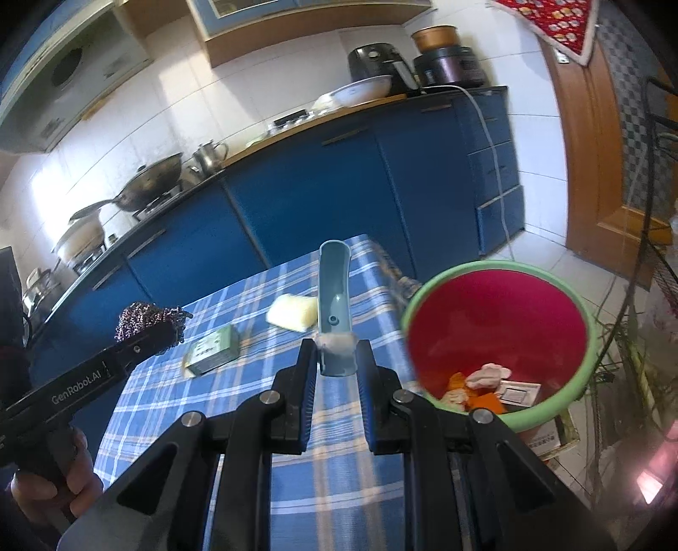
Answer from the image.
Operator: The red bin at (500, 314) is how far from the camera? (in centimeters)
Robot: Somewhere near 35.0 centimeters.
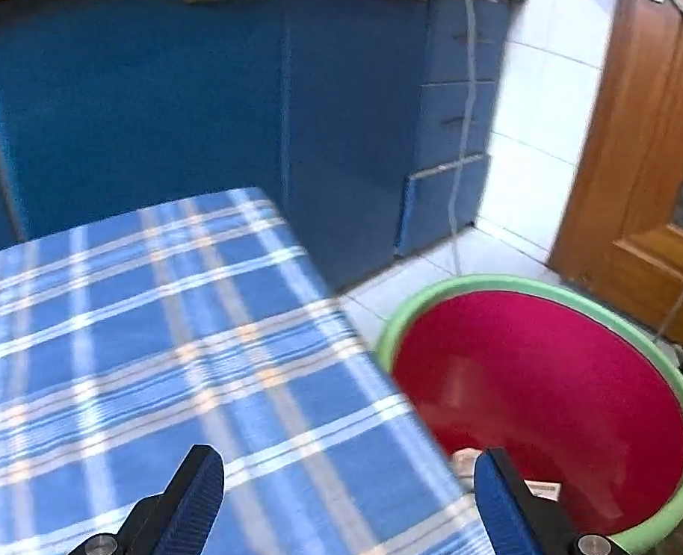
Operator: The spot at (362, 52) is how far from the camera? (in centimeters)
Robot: Somewhere near 82.1 centimeters.
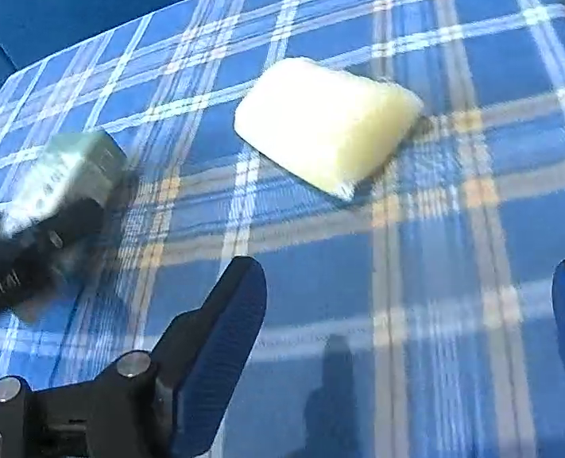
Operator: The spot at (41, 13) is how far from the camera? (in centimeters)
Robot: Somewhere near 55.9 centimeters.
